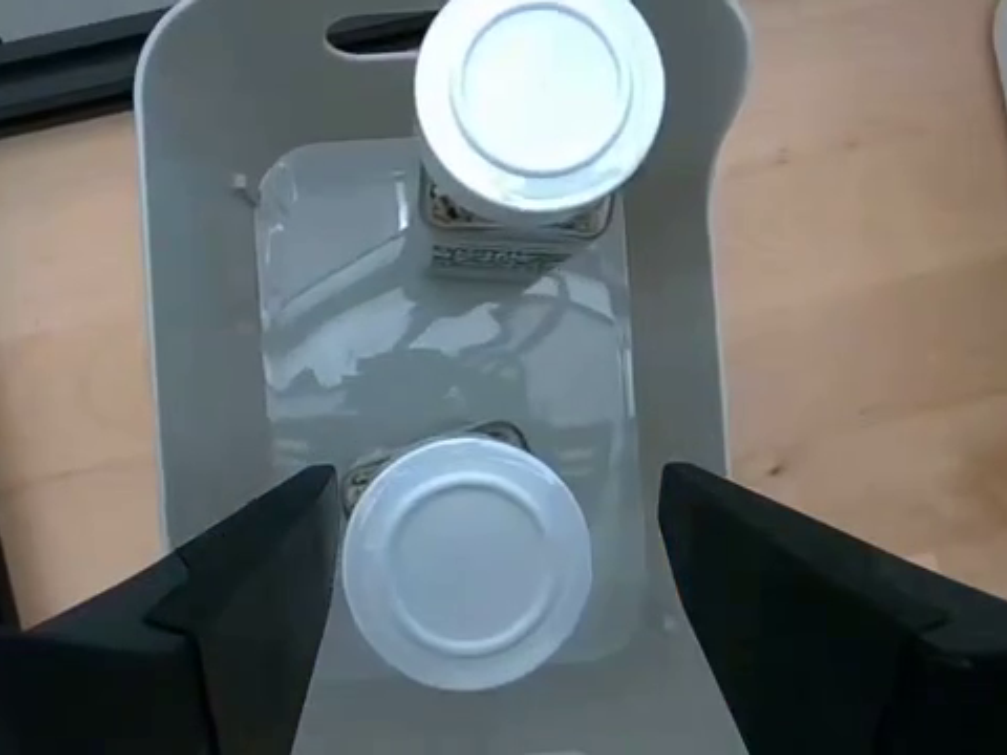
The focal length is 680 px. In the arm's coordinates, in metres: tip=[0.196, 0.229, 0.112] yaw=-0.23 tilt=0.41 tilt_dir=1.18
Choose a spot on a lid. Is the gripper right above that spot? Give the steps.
Lid: pixel (468, 542)
Where the gripper would land: (486, 499)
Offset right in the picture ≈ -0.003 m
Offset up in the picture ≈ -0.007 m
Picture right, in the arm's axes = (cos(yaw), sin(yaw)) = (cos(-0.23), sin(-0.23)) = (0.974, -0.228)
Picture up, in the arm's axes = (-sin(yaw), cos(yaw)) = (0.228, 0.974)
Move = offset right * picture right + offset up * picture up = -0.003 * (0.974, -0.228) + (-0.007) * (0.228, 0.974) = (-0.005, -0.006) m
Target = tip + move = (0.196, 0.229) + (-0.005, -0.006) = (0.191, 0.223) m
Distance to move = sqrt((-0.005)^2 + (-0.006)^2) = 0.008 m
Lined up (within 0.02 m)? 0.008 < 0.02, so yes
